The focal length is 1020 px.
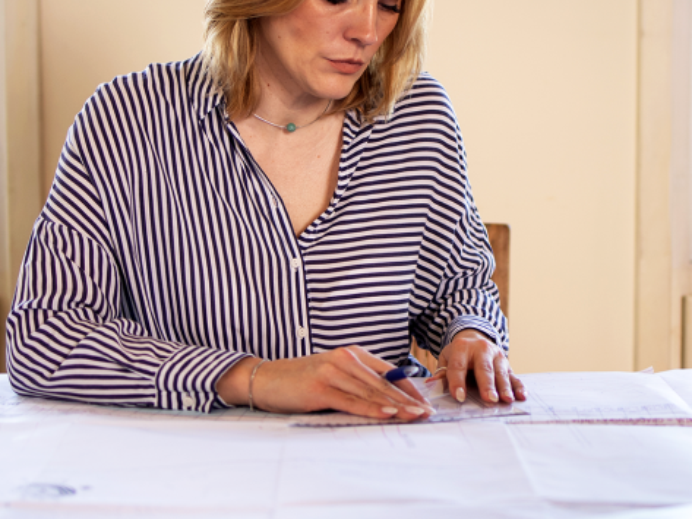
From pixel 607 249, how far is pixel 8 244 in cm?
131

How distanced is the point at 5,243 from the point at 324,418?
1343 millimetres

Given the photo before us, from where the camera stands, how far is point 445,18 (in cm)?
221

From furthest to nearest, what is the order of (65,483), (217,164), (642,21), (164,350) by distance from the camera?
(642,21)
(217,164)
(164,350)
(65,483)

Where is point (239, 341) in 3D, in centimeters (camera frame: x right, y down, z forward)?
(-14, 11, 137)

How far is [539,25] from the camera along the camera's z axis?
7.26 feet

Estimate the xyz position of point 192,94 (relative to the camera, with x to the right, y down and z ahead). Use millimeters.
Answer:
(-213, -230, 1414)

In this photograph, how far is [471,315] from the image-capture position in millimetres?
1411

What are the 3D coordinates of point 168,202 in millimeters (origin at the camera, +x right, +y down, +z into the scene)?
(-234, -76, 1355)

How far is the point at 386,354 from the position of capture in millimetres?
1456

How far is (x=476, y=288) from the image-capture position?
149cm

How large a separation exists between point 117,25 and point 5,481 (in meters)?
1.50

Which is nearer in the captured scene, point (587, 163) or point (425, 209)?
point (425, 209)

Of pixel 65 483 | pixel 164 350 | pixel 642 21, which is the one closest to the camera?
pixel 65 483

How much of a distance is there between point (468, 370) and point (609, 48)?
1236 mm

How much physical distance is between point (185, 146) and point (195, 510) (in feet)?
2.23

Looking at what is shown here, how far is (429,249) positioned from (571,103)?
2.91 ft

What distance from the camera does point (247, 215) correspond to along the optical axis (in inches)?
53.7

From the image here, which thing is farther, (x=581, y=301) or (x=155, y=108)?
(x=581, y=301)

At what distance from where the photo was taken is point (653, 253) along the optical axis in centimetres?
225

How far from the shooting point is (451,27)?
2216 millimetres

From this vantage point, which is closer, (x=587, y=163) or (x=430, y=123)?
(x=430, y=123)

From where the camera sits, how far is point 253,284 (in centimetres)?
136
